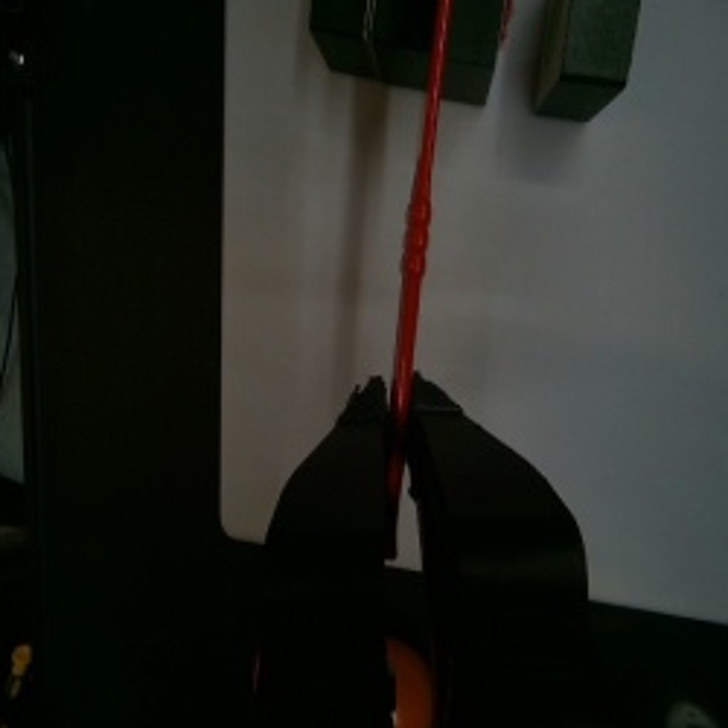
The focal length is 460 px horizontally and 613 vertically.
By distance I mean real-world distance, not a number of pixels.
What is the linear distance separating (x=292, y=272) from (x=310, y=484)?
11.9 centimetres

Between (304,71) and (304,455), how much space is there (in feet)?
0.398

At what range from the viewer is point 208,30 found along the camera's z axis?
0.187m

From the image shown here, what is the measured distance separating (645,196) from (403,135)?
9.3 cm

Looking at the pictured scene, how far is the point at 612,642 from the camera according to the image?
194mm

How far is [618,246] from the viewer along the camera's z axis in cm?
17.3

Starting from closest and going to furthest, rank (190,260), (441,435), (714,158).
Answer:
(441,435), (714,158), (190,260)

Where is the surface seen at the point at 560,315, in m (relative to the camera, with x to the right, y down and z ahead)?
(0.078, -0.014, 0.180)

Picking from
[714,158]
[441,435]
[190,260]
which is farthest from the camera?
[190,260]

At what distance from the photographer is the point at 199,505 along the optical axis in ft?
0.709

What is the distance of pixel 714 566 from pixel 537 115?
0.502 ft

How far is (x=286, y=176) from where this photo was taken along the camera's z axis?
0.190m

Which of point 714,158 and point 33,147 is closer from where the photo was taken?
point 714,158

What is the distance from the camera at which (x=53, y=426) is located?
0.224 m

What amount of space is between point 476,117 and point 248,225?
0.099m

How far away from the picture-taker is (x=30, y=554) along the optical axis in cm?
23.4

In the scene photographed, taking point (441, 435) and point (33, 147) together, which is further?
point (33, 147)

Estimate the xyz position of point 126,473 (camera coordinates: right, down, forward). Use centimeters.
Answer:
(-11.6, 4.0, 22.0)

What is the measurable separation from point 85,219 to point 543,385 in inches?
8.25

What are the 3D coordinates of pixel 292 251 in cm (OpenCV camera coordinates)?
(-3.0, -3.6, 19.3)

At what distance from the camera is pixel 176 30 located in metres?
0.190

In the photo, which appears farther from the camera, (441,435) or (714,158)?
(714,158)

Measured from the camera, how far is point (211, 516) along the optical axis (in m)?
0.216
